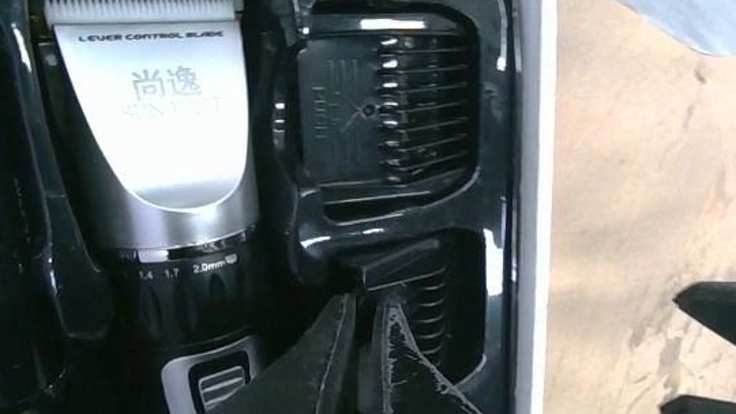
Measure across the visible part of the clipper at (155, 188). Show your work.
Real size ≈ 3.6 cm
Endpoints: (79, 197), (253, 178)
Size in the image = √((253 - 79)² + (197 - 178)²) = 175 px
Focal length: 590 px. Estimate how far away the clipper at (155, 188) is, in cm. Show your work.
Depth = focal length × real size / size in the image = 590 × 3.6 / 175 = 12.1 cm
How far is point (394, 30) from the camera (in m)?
0.142
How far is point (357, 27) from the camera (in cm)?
13.7
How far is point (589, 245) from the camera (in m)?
0.294
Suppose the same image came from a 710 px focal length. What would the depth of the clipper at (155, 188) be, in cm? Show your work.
Depth = focal length × real size / size in the image = 710 × 3.6 / 175 = 14.6 cm
